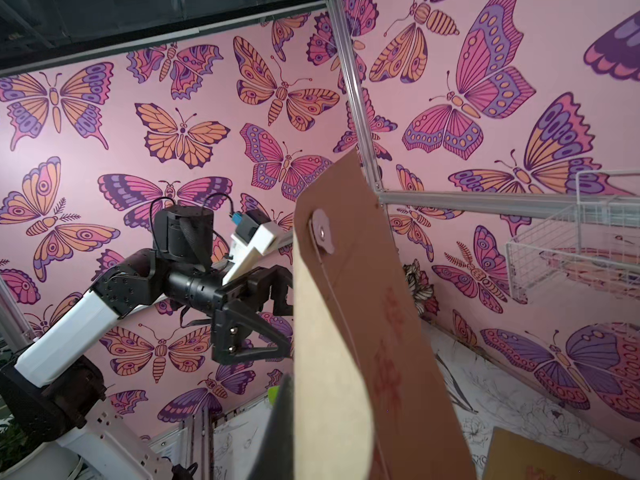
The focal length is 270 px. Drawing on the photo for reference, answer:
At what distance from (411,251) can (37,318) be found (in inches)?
40.65

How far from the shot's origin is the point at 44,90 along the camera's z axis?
54.3cm

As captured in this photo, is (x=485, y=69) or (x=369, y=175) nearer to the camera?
(x=485, y=69)

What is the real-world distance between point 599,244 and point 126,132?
95.8 centimetres

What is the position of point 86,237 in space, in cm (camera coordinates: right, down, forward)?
(-58.4, -0.7, 62.1)

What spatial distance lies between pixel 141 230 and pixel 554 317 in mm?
936

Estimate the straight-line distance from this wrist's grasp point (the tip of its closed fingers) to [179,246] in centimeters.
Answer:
30.5

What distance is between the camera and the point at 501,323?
678 millimetres

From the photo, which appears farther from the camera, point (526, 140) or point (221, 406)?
point (221, 406)

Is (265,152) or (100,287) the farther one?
(265,152)

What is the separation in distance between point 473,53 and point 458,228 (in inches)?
13.59

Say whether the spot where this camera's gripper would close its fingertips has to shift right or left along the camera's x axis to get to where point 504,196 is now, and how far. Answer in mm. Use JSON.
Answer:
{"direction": "right", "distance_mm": 349}

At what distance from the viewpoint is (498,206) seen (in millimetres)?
538

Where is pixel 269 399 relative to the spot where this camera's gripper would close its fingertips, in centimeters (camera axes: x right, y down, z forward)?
(-14.0, 37.7, 67.7)

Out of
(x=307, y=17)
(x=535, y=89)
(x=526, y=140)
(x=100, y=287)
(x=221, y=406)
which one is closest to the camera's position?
(x=100, y=287)

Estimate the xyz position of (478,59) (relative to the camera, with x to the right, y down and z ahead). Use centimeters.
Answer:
(28.2, -30.3, 50.9)

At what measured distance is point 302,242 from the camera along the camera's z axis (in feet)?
0.28

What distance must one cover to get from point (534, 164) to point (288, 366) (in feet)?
2.65

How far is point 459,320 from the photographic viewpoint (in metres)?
0.80

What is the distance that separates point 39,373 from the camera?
1.163 ft

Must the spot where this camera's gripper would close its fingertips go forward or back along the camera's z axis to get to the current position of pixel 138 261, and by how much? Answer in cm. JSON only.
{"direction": "forward", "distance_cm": 24.2}

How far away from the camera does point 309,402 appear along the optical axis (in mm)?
70

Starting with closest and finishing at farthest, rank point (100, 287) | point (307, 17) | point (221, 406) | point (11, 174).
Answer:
point (100, 287) < point (11, 174) < point (307, 17) < point (221, 406)

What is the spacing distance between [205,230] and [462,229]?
23.52 inches

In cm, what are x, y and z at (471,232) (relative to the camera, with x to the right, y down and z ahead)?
(34.8, -1.7, 66.1)

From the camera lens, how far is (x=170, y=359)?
2.452 ft

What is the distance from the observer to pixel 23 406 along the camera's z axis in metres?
0.35
